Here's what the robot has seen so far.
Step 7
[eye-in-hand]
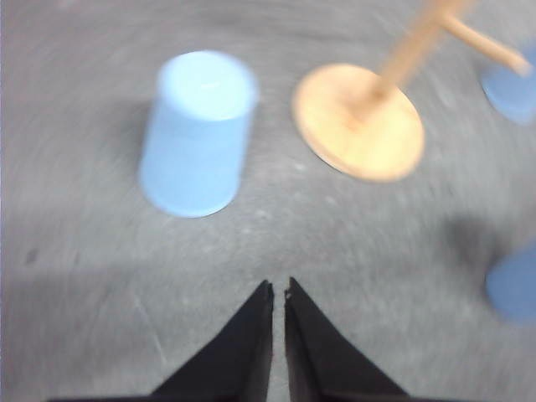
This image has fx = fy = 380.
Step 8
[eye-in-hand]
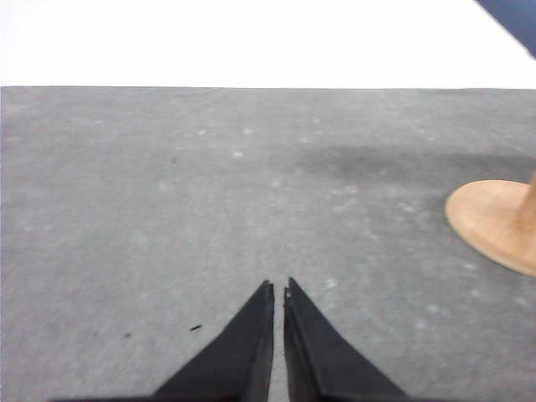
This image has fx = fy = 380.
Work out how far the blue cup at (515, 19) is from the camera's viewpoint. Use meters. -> 0.266 m
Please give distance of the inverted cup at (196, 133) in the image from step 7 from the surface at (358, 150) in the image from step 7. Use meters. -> 0.199 m
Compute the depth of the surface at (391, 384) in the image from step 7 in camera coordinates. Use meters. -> 0.073 m
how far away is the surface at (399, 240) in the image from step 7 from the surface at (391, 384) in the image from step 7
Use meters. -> 0.309 m
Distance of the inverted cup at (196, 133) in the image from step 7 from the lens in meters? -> 0.246 m
